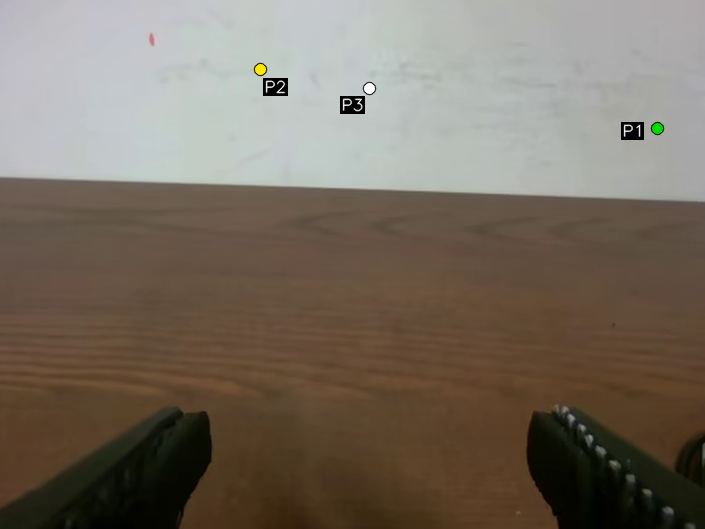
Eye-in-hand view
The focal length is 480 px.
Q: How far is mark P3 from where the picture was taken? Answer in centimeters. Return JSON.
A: {"estimate_cm": 56.1}
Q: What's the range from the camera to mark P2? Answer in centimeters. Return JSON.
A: {"estimate_cm": 55.1}
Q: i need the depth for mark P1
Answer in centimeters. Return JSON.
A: {"estimate_cm": 58.3}
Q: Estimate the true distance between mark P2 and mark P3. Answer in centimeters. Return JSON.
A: {"estimate_cm": 12.7}
